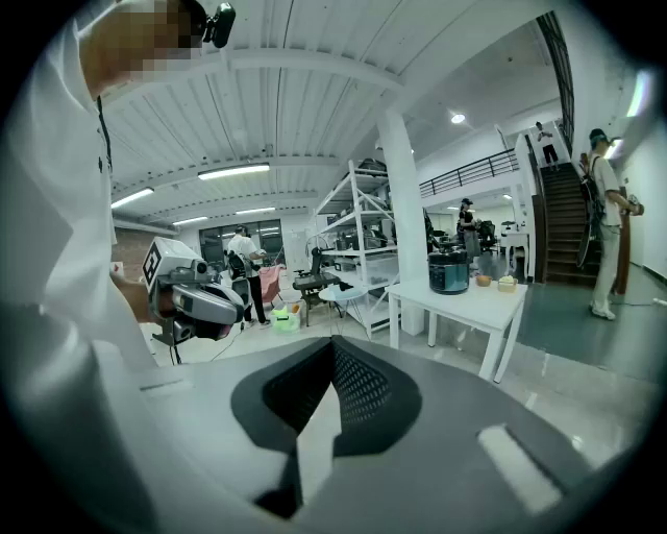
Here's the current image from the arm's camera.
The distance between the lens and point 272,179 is 347.9 centimetres.
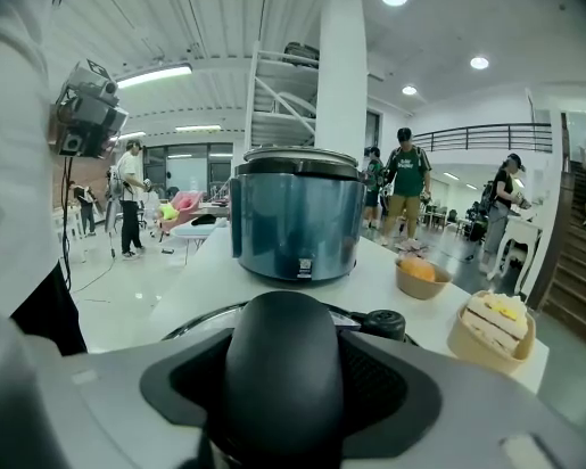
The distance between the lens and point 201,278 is 30.0 centimetres.
